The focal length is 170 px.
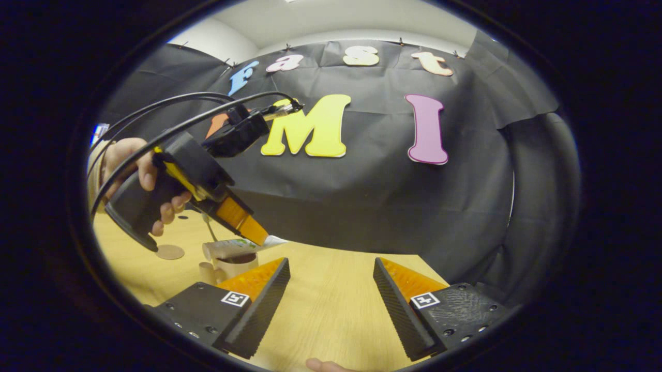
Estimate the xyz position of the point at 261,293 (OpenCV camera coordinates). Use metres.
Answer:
(-0.045, 0.073, 0.077)

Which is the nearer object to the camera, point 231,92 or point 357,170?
point 357,170

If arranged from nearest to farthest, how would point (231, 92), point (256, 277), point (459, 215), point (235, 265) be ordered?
point (256, 277), point (235, 265), point (459, 215), point (231, 92)

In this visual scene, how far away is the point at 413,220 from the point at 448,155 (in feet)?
0.925

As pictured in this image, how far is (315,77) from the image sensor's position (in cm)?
60.5

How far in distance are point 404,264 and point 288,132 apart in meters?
0.672

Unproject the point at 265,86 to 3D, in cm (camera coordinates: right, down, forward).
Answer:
(-36.2, -62.5, 65.6)

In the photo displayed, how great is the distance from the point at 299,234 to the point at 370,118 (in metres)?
0.553

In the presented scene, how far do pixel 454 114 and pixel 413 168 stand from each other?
12.59 inches

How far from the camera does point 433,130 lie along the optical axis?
457 mm

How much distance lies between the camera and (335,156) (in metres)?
0.556

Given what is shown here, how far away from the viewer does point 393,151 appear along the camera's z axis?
1.660 ft

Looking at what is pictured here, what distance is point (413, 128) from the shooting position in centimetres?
48.3

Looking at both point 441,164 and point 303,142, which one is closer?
point 441,164

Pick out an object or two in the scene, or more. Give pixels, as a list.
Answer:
- beige ceramic cup (235, 264)
- flat round brown coaster (169, 251)
- toothbrush (209, 228)

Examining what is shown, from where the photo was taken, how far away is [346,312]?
21.1cm

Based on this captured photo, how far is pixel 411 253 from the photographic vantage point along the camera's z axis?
0.512m

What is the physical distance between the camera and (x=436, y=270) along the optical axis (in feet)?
1.525
